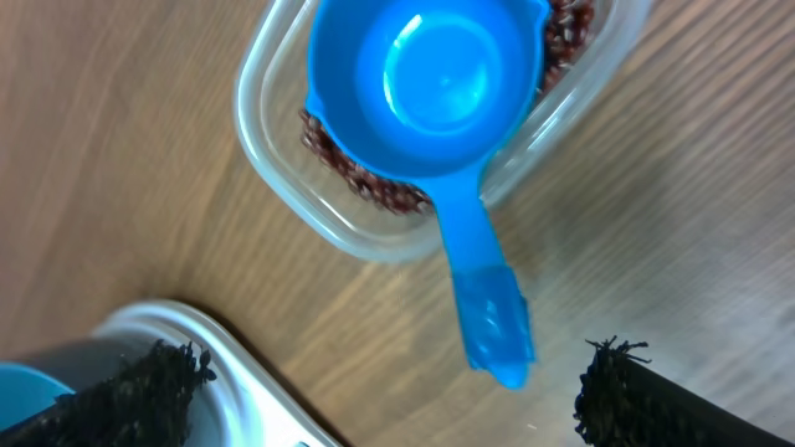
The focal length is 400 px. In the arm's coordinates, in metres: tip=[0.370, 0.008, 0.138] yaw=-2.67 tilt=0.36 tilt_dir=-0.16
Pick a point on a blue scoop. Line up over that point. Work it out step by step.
Blue scoop: at (426, 66)
Spot straight below the gripper: (444, 276)
Gap right in the image ≈ -0.019 m
Gap up in the image ≈ 0.085 m
Image right, in the arm's axes = (cos(yaw), sin(yaw)) = (cos(-2.67), sin(-2.67)) = (-0.891, -0.454)
Image up, in the arm's axes = (-sin(yaw), cos(yaw)) = (0.454, -0.891)
Move = gap right * image right + gap up * image up = -0.019 * (-0.891, -0.454) + 0.085 * (0.454, -0.891) = (0.056, -0.067) m
New position = tip + move = (0.370, 0.008) + (0.056, -0.067) = (0.426, -0.059) m
Length of the move = sqrt(0.056^2 + (-0.067)^2) = 0.087 m
Lined up already (within 0.02 m)? 0.087 >= 0.02, so no
